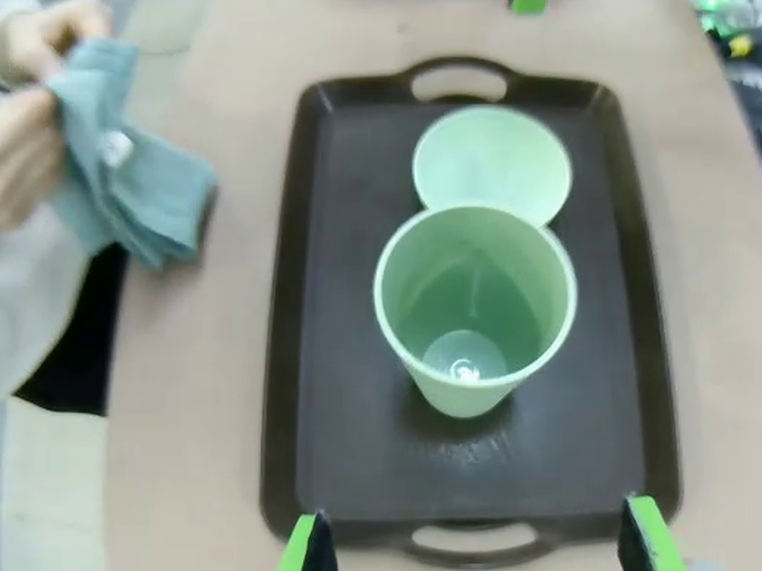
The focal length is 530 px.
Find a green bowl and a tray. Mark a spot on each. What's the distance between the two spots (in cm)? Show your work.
Green bowl: pixel (491, 155), depth ≈ 39.0 cm
Tray: pixel (358, 448), depth ≈ 36.6 cm
Difference in the image plane ≈ 23.8 cm
Depth difference = 39.0 − 36.6 = 2.4 cm
Total distance = √(difference in the image plane² + depth difference²) = √(23.8² + 2.4²) = 23.9 cm
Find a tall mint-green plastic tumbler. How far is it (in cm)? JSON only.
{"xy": [475, 287], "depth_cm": 31.5}
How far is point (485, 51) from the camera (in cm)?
47.8
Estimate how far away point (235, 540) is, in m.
0.348
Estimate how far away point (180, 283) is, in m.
0.403
